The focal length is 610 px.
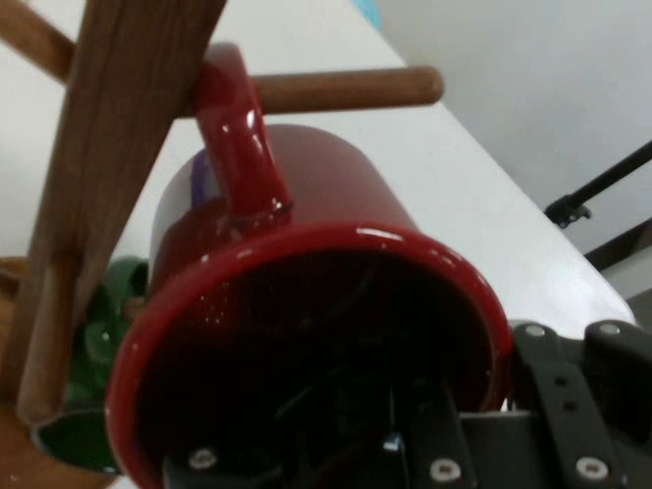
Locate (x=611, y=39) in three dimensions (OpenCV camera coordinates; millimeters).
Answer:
(375, -270, 819)

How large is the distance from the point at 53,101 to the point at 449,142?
12.85 inches

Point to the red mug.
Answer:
[306, 214]

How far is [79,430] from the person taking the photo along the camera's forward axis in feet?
0.84

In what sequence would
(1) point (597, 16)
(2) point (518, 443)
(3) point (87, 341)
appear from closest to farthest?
(2) point (518, 443) → (3) point (87, 341) → (1) point (597, 16)

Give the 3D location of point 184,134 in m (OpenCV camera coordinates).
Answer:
(-0.098, -0.075, 0.427)

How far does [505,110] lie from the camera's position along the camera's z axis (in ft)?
3.14

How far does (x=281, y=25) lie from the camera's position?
1.711 feet

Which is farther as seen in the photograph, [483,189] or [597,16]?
[597,16]

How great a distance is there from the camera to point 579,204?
75.5 cm

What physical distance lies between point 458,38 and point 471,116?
5.18 inches

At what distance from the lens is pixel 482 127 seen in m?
1.00

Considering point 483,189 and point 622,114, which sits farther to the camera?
point 622,114

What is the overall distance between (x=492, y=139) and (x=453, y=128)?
0.47 m

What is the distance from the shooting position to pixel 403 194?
498 millimetres

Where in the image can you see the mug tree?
[113,154]

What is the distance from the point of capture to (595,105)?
88.8 centimetres

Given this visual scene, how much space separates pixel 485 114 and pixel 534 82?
0.310ft

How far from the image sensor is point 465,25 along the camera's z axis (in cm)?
89.7
